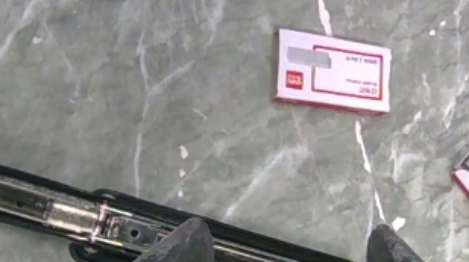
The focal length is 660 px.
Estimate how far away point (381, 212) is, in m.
0.375
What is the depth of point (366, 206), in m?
0.372
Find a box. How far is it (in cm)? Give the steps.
Pixel: (333, 68)
Endpoints: (328, 106), (337, 38)
Apparent size = √((337 - 328)² + (106 - 38)²) = 69 px
True size ≈ 3.9 cm
Depth = focal length × true size / apparent size = 660 × 3.9 / 69 = 37.3 cm
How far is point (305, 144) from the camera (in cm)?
36.4
